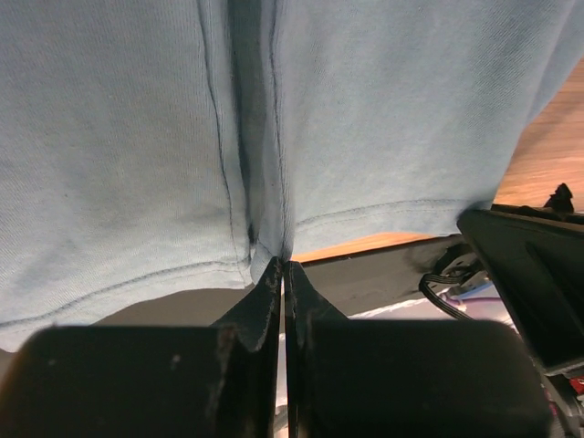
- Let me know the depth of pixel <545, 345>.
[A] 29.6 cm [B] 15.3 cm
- B
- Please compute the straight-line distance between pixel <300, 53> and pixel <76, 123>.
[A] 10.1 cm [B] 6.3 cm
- B
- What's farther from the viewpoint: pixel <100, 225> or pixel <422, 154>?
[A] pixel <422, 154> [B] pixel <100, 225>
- A
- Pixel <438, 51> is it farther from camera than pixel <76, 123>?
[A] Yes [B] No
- A
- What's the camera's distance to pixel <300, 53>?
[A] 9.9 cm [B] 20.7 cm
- A
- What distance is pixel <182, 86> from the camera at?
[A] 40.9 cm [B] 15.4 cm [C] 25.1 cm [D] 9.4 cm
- D
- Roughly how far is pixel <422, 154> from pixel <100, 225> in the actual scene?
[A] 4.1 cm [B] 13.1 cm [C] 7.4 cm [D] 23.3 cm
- B
